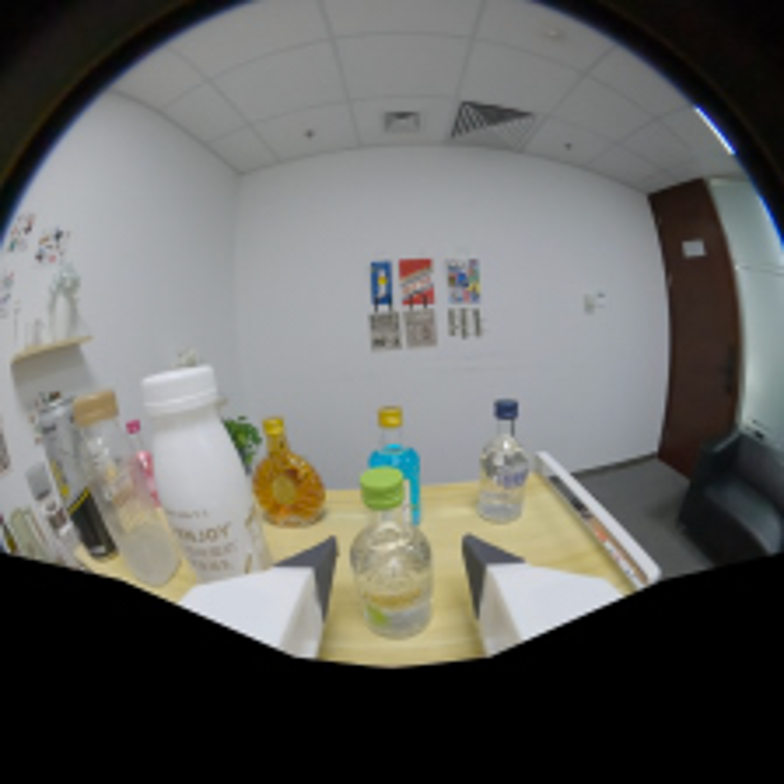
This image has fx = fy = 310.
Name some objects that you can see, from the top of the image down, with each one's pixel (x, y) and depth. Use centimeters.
1. green potted plant: [246, 439], 131.3 cm
2. blue liquid bottle: [393, 453], 22.2 cm
3. clear bottle with blue cap: [502, 460], 21.4 cm
4. pink bottle: [145, 460], 24.1 cm
5. white plastic bottle: [204, 488], 11.2 cm
6. amber glass bottle: [288, 488], 23.1 cm
7. clear bottle with green cap: [390, 561], 11.8 cm

